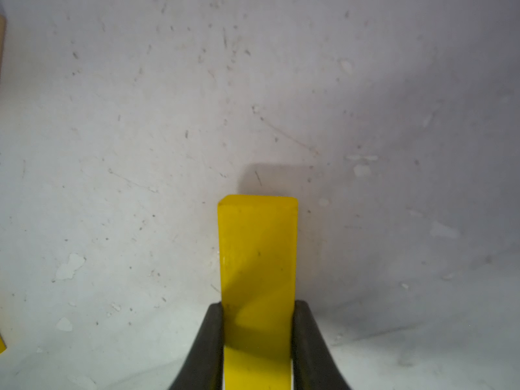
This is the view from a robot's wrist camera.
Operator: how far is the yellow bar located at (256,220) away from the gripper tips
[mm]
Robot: 44
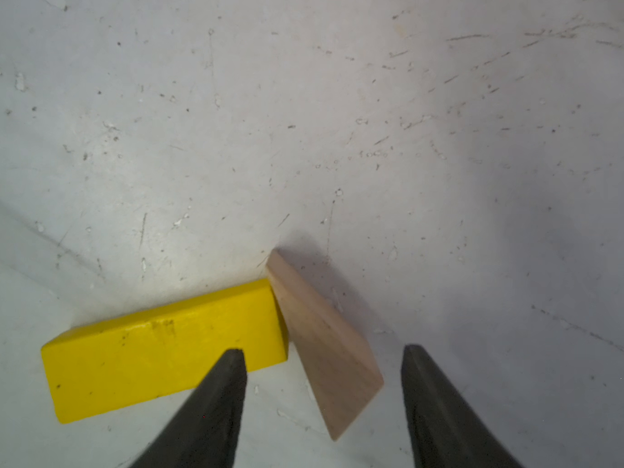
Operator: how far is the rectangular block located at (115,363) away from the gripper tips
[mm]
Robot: 86
